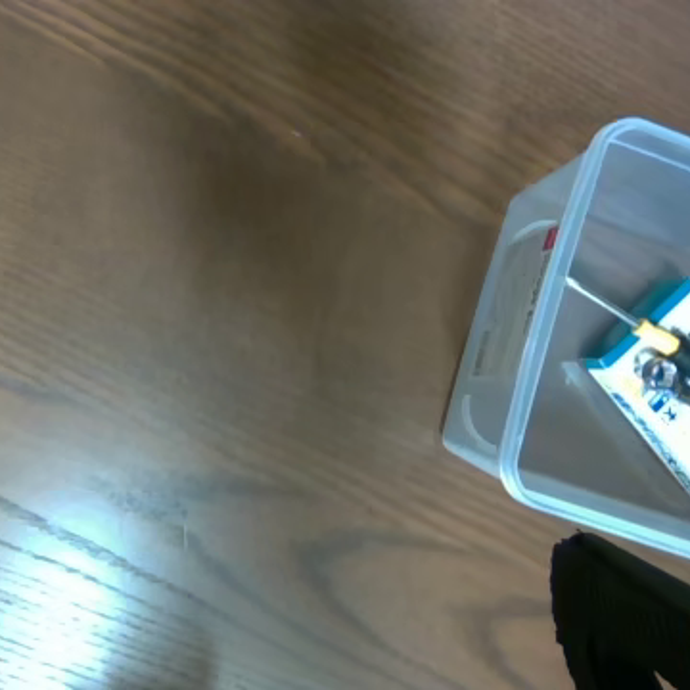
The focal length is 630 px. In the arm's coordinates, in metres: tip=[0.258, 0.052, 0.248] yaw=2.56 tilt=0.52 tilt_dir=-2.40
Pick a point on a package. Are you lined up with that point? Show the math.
Package: at (671, 422)
Where the gripper would land: (188, 424)
Error right in the picture: about 0.276 m
Error up in the picture: about 0.003 m
Picture right, in the arm's axes = (cos(yaw), sin(yaw)) = (cos(2.56), sin(2.56)) = (-0.836, 0.549)
Picture up, in the arm's axes = (-sin(yaw), cos(yaw)) = (-0.549, -0.836)
Move = error right * picture right + error up * picture up = 0.276 * (-0.836, 0.549) + 0.003 * (-0.549, -0.836) = (-0.232, 0.149) m
Target = tip + move = (0.258, 0.052) + (-0.232, 0.149) = (0.026, 0.201) m
Length of the move = sqrt((-0.232)^2 + 0.149^2) = 0.276 m
Lined up (within 0.02 m)? 0.276 >= 0.02, so no
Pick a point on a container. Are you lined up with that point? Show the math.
Container: at (537, 365)
Where the gripper would land: (188, 424)
Error right in the picture: about 0.152 m
Error up in the picture: about 0.034 m
Picture right, in the arm's axes = (cos(yaw), sin(yaw)) = (cos(2.56), sin(2.56)) = (-0.836, 0.549)
Picture up, in the arm's axes = (-sin(yaw), cos(yaw)) = (-0.549, -0.836)
Move = error right * picture right + error up * picture up = 0.152 * (-0.836, 0.549) + 0.034 * (-0.549, -0.836) = (-0.146, 0.055) m
Target = tip + move = (0.258, 0.052) + (-0.146, 0.055) = (0.112, 0.107) m
Length of the move = sqrt((-0.146)^2 + 0.055^2) = 0.156 m
Lined up (within 0.02 m)? 0.156 >= 0.02, so no
